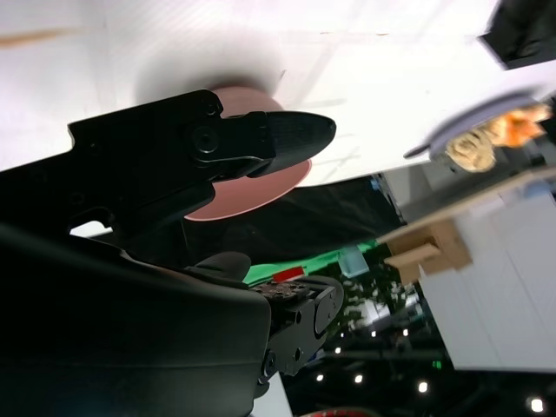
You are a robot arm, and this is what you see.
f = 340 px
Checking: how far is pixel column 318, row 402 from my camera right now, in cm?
501.7 centimeters
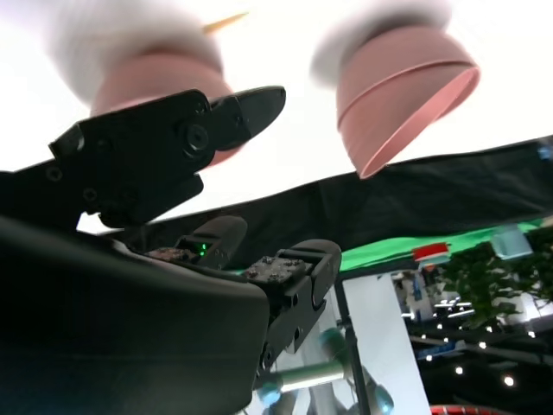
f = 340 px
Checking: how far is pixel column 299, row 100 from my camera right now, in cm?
35.0 centimeters
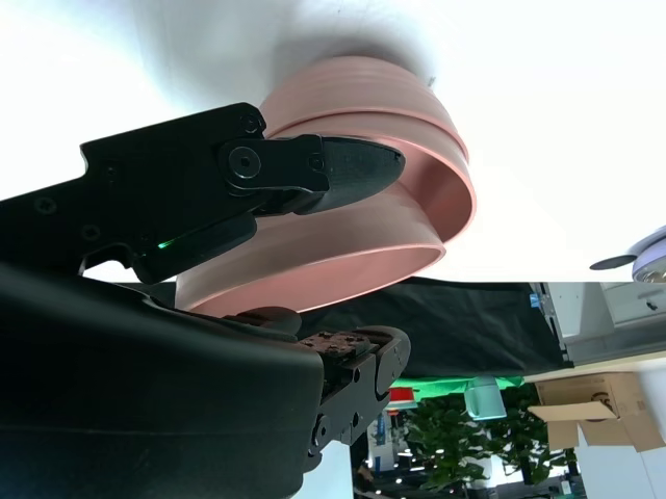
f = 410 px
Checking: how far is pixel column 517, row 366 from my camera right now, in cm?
89.9 centimeters
